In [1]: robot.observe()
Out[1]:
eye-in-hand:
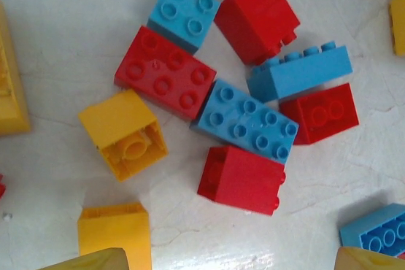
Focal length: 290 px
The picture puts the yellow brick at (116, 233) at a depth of 13.4 cm.
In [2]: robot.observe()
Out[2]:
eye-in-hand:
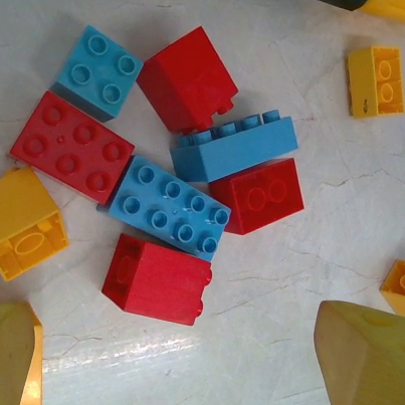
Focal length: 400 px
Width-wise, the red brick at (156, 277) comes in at 3.2 cm.
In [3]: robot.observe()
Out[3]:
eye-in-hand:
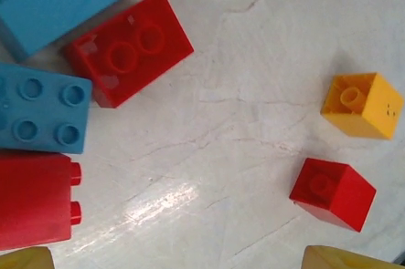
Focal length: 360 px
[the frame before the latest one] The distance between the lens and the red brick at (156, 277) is 18.0 cm.
